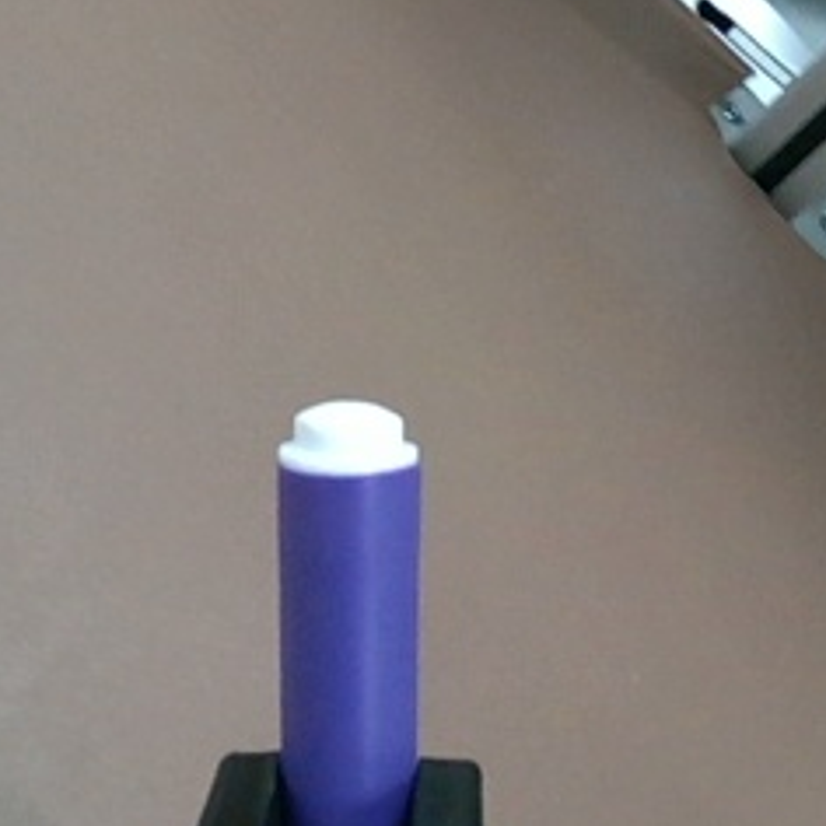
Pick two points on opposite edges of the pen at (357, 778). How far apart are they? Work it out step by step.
True span: about 1.5 cm
Opposite edges: (281, 778), (414, 778)
Apparent span = 414 - 281 = 133 px
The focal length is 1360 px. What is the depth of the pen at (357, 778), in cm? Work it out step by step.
Depth = focal length * true span / apparent span = 1360 * 1.5 / 133 = 15.3 cm
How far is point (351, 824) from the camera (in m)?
0.150
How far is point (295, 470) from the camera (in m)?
0.150
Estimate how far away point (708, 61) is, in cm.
53.8
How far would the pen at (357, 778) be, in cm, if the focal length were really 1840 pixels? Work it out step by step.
Depth = focal length * true span / apparent span = 1840 * 1.5 / 133 = 20.8 cm
